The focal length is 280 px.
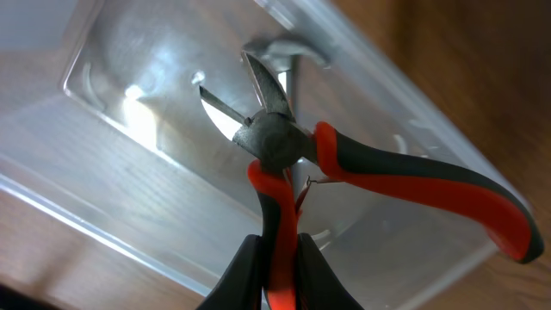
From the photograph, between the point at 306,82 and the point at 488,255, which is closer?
the point at 306,82

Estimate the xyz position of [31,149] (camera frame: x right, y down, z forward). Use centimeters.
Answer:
(-22.4, -0.4, 25.7)

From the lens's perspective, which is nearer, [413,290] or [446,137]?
[446,137]

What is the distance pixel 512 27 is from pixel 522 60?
29mm

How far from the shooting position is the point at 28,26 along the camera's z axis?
21.5 cm

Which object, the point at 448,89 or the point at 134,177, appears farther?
the point at 134,177

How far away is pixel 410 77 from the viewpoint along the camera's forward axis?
23.3 cm

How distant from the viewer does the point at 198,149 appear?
258 mm

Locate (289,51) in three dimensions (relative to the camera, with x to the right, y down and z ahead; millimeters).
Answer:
(13, -82, 224)

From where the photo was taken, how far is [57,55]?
0.733ft

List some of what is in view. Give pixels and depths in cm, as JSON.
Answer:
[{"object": "tub", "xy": [113, 129], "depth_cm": 25.0}]

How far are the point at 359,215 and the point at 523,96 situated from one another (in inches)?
7.02

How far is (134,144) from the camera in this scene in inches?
10.07

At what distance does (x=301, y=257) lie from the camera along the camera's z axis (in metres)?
0.07

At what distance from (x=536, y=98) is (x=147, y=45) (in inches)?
13.08

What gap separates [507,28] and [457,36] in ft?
0.12

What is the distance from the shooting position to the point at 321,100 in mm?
241

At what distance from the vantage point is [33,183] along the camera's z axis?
27.2cm
